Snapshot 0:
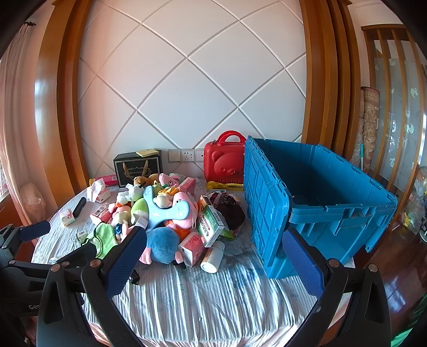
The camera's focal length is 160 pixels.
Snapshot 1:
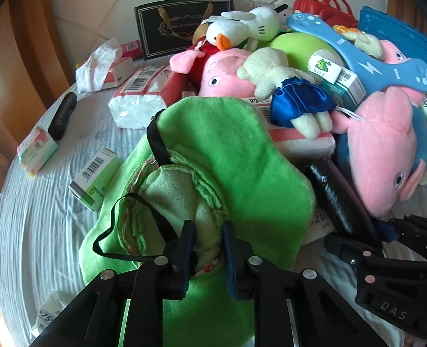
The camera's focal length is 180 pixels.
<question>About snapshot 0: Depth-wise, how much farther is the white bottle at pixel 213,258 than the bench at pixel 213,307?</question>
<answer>0.105 meters.</answer>
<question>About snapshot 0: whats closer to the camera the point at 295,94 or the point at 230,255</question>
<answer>the point at 230,255</answer>
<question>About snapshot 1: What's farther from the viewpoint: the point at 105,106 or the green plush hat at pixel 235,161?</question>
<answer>My answer is the point at 105,106.</answer>
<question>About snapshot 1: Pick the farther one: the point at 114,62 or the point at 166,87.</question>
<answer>The point at 114,62 is the farther one.</answer>
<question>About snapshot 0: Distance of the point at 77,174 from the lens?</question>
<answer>Roughly 0.836 meters.</answer>
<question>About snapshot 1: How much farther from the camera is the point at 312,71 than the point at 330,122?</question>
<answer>My estimate is 0.021 meters.</answer>
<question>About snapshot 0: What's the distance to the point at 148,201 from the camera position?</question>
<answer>0.533 meters or so.</answer>
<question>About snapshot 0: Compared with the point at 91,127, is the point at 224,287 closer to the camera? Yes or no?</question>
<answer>Yes.</answer>
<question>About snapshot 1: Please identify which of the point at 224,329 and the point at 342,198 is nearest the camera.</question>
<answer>the point at 224,329</answer>
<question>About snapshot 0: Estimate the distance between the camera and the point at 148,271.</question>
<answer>It's about 0.415 meters away.</answer>
